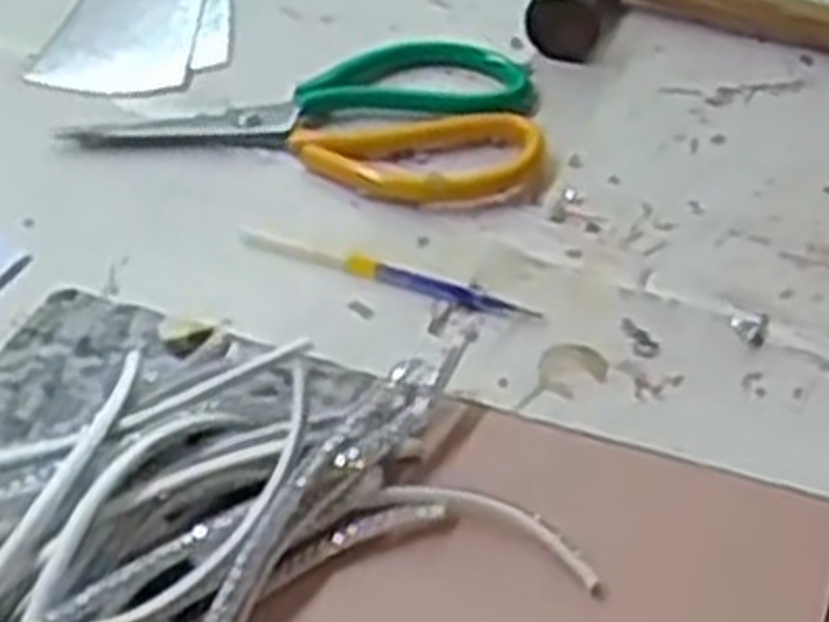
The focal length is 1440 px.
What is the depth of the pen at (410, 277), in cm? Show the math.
Edges: (248, 232), (536, 317)
True size across the line of sight ≈ 11.3 cm
Size in pixels = √((536 - 248)² + (317 - 232)²) = 300 px
Distance from the camera = focal length · true size / size in pixels = 1440 · 11.3 / 300 = 54.2 cm
